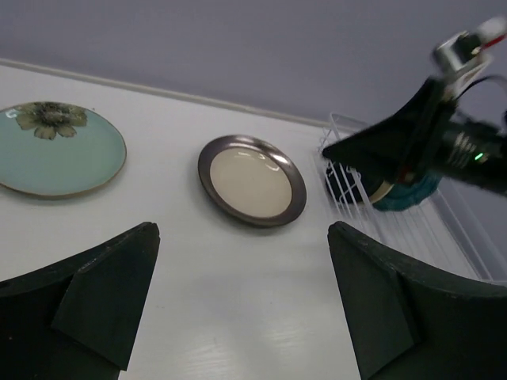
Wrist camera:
Question: Before I do anything, I need to know how wide the silver plate is.
Answer: 22.2 centimeters

Question: Find the real distance, not the image one, between the silver plate at (x=231, y=142) and the rack at (x=417, y=231).
Answer: 49.7 centimeters

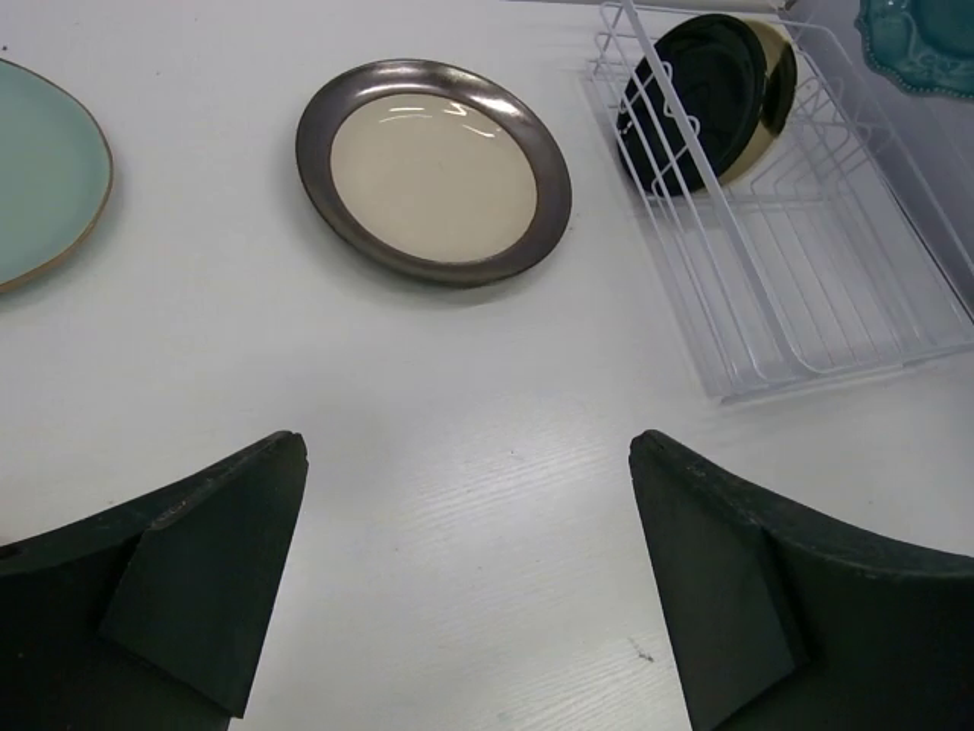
Question: Find the real distance, not the image one, between the rack at (x=799, y=273) and the silver plate at (x=370, y=82).
Answer: 44.4 centimeters

